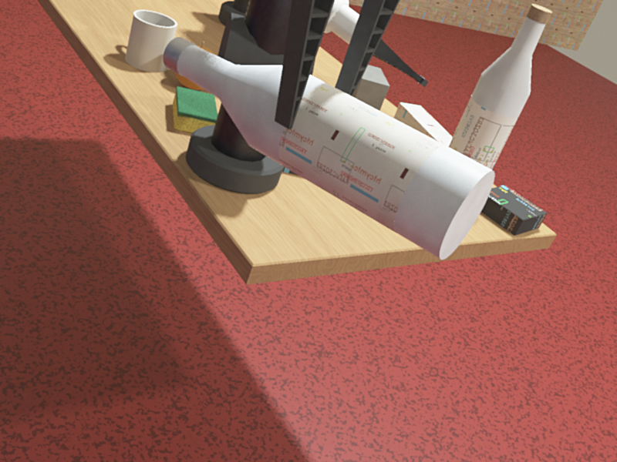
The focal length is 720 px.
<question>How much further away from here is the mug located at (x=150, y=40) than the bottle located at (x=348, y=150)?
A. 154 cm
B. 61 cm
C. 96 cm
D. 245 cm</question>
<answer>B</answer>
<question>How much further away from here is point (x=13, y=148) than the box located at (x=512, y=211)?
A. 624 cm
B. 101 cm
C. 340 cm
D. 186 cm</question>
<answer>B</answer>
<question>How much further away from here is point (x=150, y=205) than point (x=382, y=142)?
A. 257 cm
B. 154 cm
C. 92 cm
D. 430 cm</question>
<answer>B</answer>
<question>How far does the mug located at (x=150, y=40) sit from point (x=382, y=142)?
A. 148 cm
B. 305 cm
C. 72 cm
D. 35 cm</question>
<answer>C</answer>
